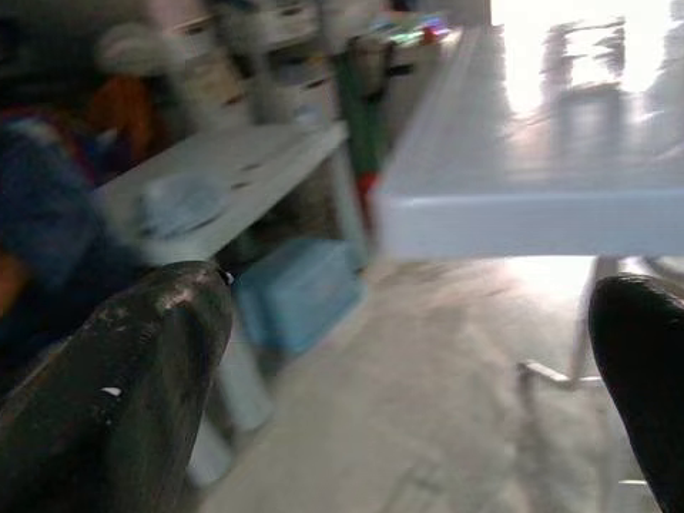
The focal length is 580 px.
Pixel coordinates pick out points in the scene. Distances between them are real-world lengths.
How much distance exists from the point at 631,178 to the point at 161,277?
297 millimetres

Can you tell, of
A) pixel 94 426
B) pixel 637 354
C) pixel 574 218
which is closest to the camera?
pixel 94 426

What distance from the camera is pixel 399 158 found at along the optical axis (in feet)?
1.36

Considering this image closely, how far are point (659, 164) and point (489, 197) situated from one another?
10.0 cm

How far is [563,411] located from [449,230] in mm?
864

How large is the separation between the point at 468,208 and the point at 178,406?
28.2 centimetres

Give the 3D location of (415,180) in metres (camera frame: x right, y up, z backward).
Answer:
(0.047, 0.049, -0.372)

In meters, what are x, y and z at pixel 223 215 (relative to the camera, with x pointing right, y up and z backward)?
(-0.215, 0.074, -1.072)

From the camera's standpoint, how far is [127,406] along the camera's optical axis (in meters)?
0.06

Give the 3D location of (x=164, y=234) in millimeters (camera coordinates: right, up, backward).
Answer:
(-306, 39, -1023)

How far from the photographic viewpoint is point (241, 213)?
110.5cm

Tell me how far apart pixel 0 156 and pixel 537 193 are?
2.646 ft

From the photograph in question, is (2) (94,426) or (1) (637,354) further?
(1) (637,354)

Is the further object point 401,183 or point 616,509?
point 616,509

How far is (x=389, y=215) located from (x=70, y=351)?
0.977ft

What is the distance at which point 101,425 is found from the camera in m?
0.06

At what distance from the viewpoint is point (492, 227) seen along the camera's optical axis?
1.102 ft

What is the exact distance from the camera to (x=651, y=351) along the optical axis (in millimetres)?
81

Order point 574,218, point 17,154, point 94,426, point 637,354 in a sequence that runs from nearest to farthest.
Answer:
point 94,426 → point 637,354 → point 574,218 → point 17,154

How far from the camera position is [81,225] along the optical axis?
88.5 cm

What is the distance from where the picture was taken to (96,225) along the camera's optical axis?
90.4 cm

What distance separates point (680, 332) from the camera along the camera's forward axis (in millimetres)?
74

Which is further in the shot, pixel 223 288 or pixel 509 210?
pixel 509 210
